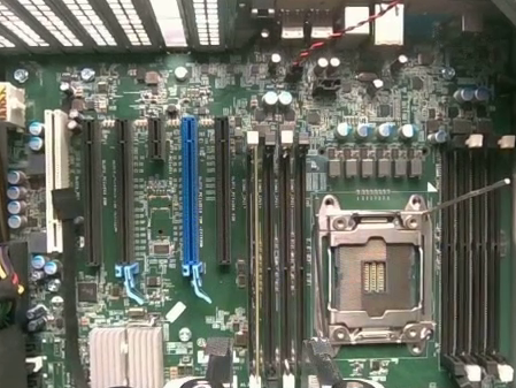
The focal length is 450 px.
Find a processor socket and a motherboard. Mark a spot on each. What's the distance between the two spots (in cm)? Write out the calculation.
Processor socket: pixel (378, 256), depth: about 28.6 cm
Motherboard: pixel (260, 192), depth: about 28.5 cm
Offset across the image: about 8.5 cm
Depth offset = 28.6 - 28.5 = 0.1 cm
Total distance = sqrt(offset across the image^2 + depth offset^2) = sqrt(8.5^2 + 0.1^2) = 8.5 cm
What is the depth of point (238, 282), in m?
0.286
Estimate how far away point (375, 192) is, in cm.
28.8
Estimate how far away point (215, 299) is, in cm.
28.7
